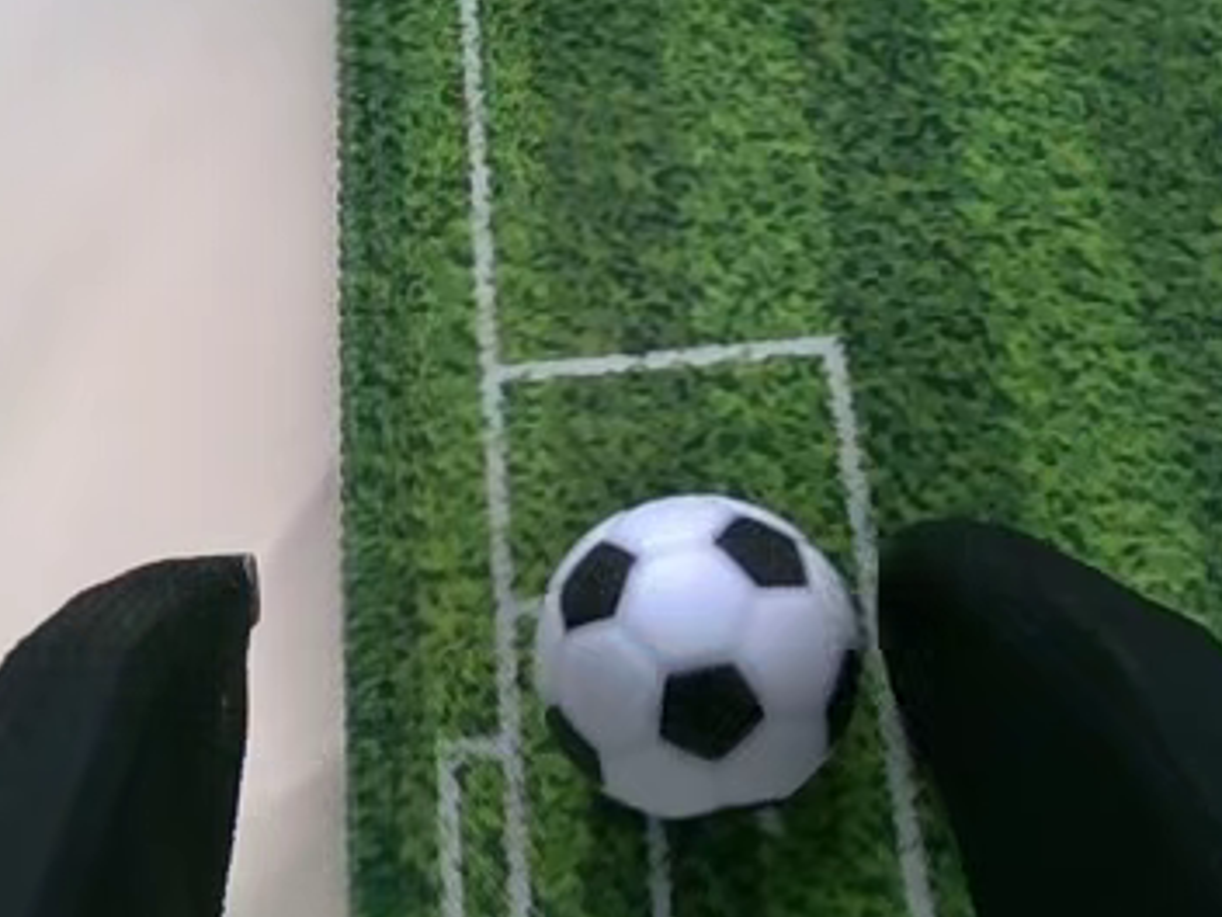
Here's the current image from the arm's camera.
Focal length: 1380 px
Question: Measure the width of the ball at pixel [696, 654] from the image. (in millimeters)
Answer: About 21 mm.

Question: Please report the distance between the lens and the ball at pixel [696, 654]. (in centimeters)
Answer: Roughly 8.7 cm from the viewpoint.

